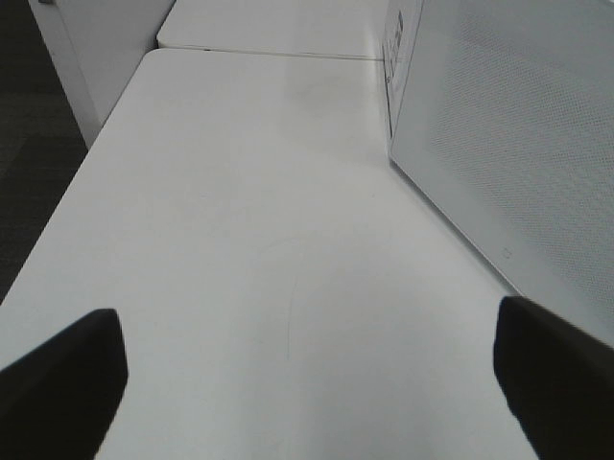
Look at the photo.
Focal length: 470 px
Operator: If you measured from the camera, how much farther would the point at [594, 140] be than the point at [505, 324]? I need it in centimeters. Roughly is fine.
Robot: ~19cm.
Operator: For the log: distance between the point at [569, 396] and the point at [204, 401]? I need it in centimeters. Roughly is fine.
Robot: ~30cm.
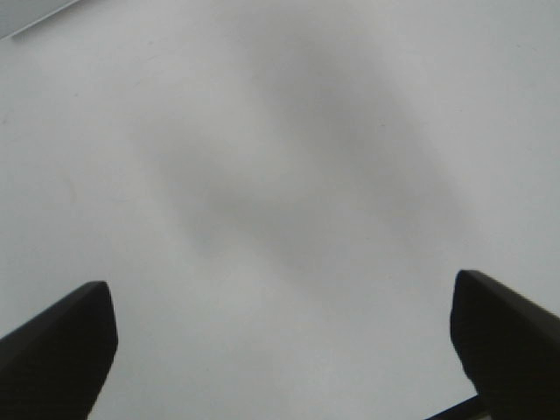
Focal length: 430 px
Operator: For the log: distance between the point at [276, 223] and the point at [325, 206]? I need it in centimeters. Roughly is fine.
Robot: ~3cm.
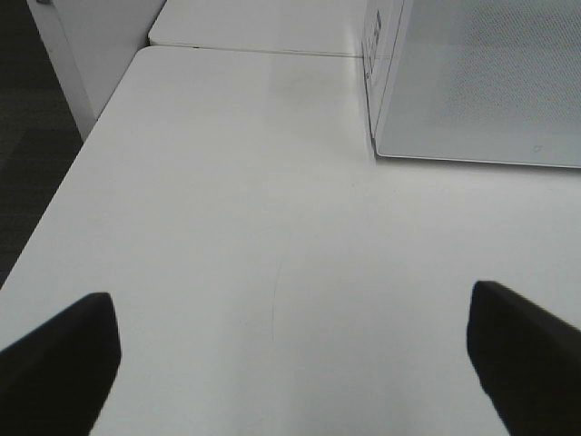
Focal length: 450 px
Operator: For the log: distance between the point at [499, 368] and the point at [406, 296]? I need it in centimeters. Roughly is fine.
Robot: ~30cm.
